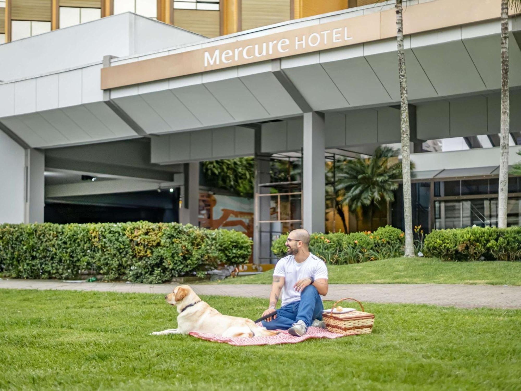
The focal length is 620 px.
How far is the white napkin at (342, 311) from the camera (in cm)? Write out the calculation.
Edges: (323, 310), (353, 310)
True size ≈ 35.5 cm
Size in the image = 353 - 323 = 30 px
Depth = focal length × true size / size in the image = 620 × 35.5 / 30 = 733.7 cm
